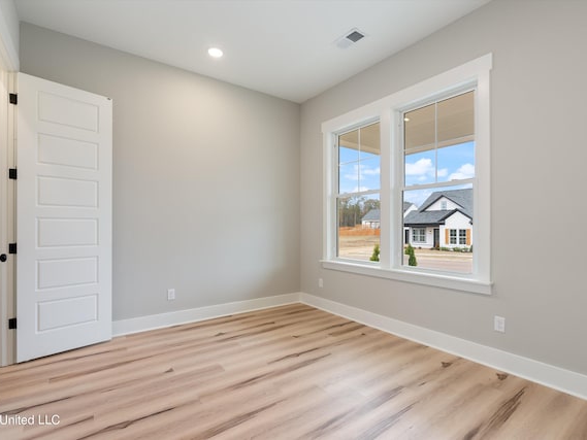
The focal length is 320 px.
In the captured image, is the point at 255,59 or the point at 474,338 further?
the point at 255,59

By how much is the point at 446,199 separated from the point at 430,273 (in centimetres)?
75

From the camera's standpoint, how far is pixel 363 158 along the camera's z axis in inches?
156

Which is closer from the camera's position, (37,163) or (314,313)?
(37,163)

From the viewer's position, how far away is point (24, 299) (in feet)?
8.75

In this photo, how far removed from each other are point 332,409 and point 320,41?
3.21 meters

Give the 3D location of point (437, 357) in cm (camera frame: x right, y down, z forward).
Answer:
(126, 120, 273)

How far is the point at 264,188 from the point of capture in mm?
4407

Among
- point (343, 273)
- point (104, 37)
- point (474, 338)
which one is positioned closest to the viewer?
point (474, 338)

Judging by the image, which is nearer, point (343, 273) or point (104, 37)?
point (104, 37)

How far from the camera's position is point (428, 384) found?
226 cm

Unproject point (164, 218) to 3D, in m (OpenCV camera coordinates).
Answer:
(-1.46, -0.01, 3.60)

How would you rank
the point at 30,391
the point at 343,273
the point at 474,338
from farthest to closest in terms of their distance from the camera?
the point at 343,273 > the point at 474,338 > the point at 30,391

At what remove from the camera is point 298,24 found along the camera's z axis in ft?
9.49

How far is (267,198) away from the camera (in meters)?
4.44

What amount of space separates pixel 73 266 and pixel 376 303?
3.04 m

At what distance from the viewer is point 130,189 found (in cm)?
340

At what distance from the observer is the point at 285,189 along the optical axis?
4620 millimetres

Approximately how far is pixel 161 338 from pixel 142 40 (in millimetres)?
2994

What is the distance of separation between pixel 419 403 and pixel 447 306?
109 cm

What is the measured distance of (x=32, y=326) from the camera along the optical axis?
2.70m

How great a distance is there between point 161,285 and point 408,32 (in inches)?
144

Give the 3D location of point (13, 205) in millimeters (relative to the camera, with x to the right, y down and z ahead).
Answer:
(-2296, -119, 2639)
